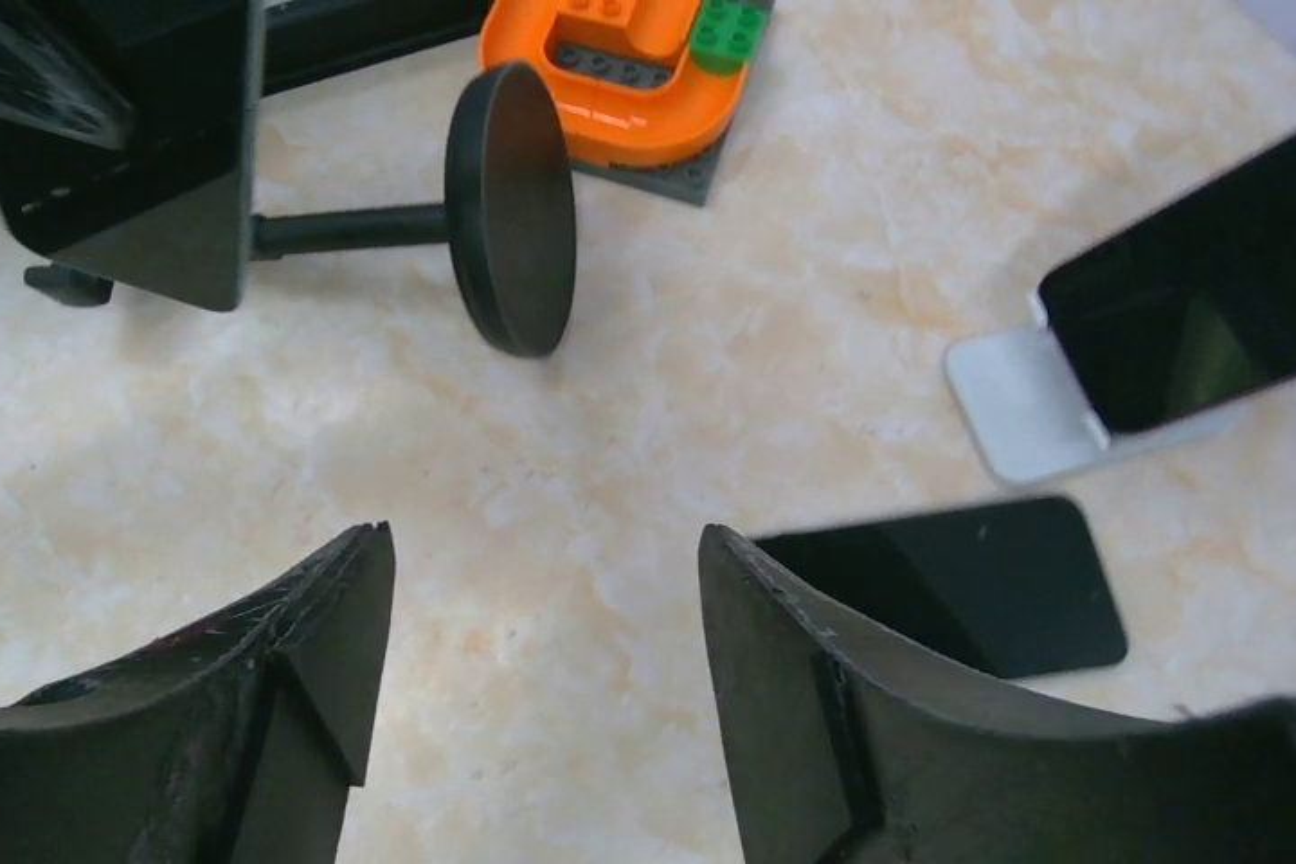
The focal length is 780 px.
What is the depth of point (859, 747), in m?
0.07
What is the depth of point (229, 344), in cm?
36.1
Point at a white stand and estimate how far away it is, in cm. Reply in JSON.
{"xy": [1041, 436], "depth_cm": 32.6}
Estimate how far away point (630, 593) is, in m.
0.32
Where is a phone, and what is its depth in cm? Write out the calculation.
Location: (1183, 306)
Endpoints: (1175, 204), (1273, 385)
Size in the image = √((1273 - 1175)² + (385 - 204)²) = 206 px
Physical size ≈ 6.7 cm
Distance = focal length × physical size / size in the image = 780 × 6.7 / 206 = 25.4 cm
